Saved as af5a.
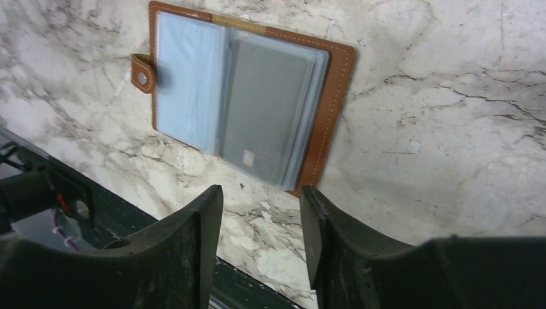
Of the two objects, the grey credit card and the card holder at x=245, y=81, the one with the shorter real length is the grey credit card.
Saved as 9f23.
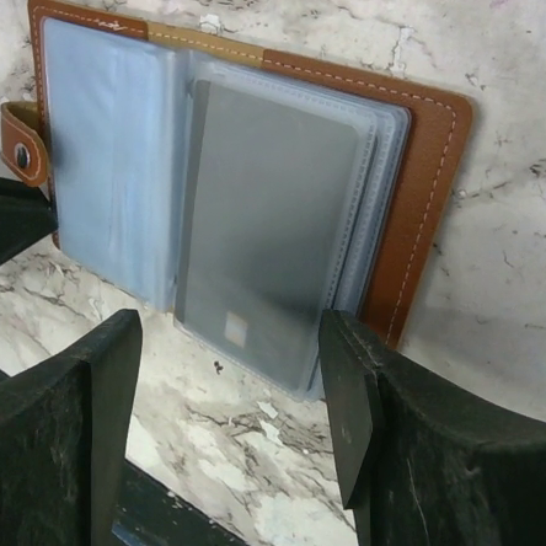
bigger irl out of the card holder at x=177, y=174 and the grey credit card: the card holder
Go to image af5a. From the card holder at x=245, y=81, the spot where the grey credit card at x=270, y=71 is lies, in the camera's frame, 16 mm to the right, 3 mm up and 10 mm back.
